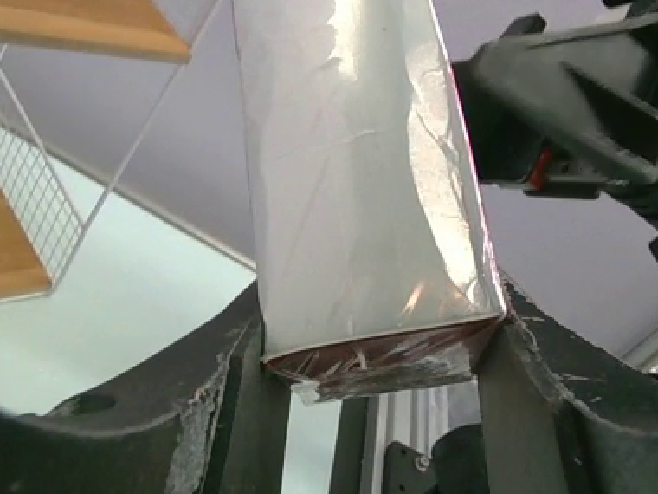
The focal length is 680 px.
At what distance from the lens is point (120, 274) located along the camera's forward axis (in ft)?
2.08

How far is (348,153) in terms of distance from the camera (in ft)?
0.38

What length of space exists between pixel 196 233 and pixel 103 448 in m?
0.73

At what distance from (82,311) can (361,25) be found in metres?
0.51

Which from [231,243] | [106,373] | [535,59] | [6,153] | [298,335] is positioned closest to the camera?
[298,335]

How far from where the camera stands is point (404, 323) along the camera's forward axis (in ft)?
0.34

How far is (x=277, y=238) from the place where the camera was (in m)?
0.12

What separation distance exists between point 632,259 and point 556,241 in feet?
0.31

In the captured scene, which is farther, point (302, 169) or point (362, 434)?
point (362, 434)

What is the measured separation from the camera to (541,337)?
9.9cm

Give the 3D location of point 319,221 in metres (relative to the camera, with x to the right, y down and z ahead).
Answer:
(-0.001, -0.004, 0.114)

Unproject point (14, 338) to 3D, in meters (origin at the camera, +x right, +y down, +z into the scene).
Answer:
(-0.233, 0.067, 0.534)

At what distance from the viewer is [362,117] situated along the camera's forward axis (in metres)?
0.12

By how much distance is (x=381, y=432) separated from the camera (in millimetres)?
672

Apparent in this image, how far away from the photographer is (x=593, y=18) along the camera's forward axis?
61.1cm

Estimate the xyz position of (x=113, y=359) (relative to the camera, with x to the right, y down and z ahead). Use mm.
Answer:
(-172, 89, 570)

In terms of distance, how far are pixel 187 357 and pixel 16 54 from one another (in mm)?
707

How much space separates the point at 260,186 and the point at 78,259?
1.774 feet

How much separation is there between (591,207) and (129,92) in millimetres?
514

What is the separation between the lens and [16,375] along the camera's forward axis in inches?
20.29

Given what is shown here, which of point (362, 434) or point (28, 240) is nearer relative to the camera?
point (28, 240)

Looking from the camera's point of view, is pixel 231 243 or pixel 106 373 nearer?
pixel 106 373

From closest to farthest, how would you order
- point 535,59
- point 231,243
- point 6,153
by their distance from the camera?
point 535,59
point 6,153
point 231,243
